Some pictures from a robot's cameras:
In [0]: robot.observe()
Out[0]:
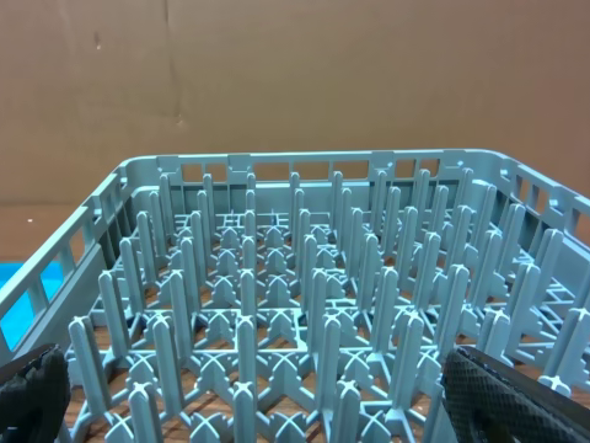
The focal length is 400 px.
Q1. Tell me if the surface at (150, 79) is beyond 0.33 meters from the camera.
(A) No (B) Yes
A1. B

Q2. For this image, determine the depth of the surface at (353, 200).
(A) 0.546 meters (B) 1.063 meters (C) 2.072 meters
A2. A

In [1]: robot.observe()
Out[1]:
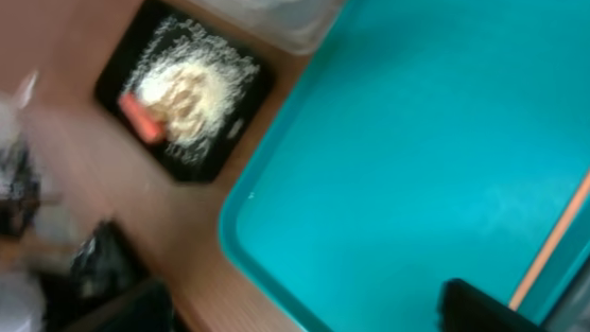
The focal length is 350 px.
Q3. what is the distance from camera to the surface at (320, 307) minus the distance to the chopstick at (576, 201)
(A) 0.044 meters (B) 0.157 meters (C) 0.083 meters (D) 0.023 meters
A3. C

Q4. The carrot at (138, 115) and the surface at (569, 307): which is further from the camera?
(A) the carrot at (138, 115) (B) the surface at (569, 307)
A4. A

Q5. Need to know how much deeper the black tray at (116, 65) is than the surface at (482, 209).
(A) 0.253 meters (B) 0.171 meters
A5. A

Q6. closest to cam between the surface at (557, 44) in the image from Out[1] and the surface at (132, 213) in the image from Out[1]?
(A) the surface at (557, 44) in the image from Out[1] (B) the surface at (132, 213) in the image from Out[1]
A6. A

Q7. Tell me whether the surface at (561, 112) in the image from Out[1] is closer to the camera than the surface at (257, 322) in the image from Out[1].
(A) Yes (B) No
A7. A

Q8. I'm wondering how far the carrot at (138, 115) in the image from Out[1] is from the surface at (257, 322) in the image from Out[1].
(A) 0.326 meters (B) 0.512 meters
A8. A

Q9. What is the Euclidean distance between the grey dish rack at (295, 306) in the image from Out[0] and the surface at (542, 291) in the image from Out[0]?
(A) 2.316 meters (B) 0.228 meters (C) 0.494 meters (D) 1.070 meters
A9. B

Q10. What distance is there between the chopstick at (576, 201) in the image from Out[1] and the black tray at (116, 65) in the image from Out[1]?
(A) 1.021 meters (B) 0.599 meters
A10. B

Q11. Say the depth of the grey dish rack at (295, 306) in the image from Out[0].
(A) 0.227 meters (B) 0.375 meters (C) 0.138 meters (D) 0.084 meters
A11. B

